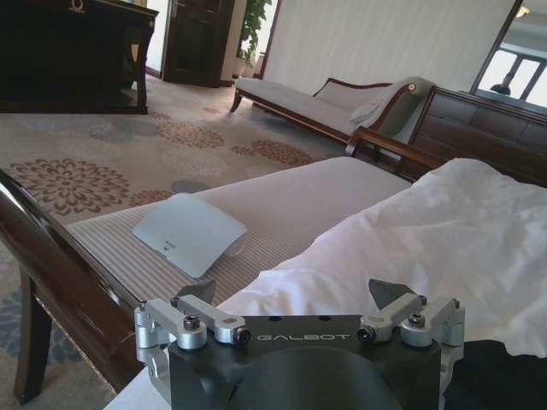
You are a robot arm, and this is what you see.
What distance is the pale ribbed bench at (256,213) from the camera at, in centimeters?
Roughly 90 centimeters.

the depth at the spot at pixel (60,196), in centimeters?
Looks like 148 centimeters.

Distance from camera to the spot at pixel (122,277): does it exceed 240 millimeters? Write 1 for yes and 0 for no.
1

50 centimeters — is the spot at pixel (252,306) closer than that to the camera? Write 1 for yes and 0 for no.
1

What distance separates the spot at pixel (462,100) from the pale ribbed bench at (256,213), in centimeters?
About 254 centimeters.

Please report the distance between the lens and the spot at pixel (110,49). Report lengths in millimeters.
The spot at pixel (110,49) sits about 2671 millimeters away.

